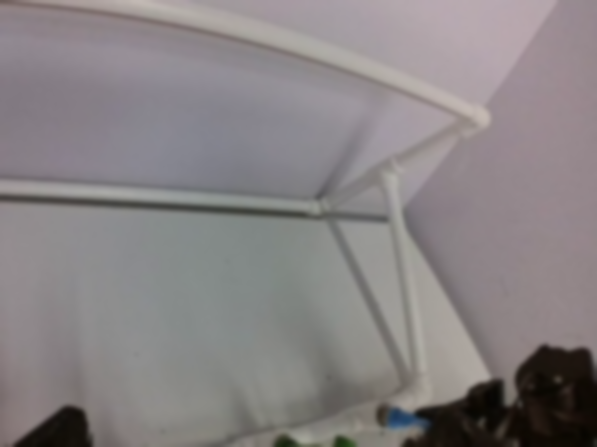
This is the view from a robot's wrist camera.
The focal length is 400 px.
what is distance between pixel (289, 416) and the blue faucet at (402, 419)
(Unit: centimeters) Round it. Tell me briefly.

That's roughly 14 cm.

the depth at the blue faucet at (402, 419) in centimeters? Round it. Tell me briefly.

Estimated at 42 cm.

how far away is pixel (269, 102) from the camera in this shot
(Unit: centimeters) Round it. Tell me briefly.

I'd say 58 cm.

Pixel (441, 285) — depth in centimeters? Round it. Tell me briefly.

Roughly 83 cm.

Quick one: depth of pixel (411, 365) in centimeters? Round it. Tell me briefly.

The camera is 57 cm from pixel (411, 365).

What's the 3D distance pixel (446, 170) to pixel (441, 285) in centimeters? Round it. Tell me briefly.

Around 26 cm.

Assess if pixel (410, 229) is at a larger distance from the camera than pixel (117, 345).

yes

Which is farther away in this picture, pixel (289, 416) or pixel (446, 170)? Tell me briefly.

Looks like pixel (446, 170).

